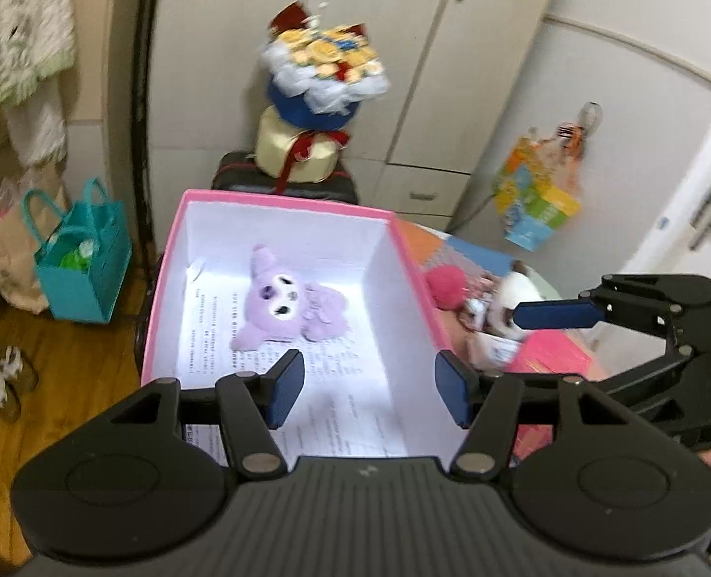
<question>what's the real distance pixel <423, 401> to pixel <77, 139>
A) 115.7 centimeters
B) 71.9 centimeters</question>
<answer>A)</answer>
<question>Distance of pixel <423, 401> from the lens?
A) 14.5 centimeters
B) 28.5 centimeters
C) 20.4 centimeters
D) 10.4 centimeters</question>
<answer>B)</answer>
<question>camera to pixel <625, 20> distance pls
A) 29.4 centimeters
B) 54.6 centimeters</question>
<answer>B)</answer>
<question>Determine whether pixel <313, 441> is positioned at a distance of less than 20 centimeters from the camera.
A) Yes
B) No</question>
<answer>B)</answer>
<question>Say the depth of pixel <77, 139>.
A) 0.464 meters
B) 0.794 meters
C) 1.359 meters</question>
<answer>B)</answer>
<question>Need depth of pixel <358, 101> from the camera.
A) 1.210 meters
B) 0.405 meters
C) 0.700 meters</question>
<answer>C)</answer>
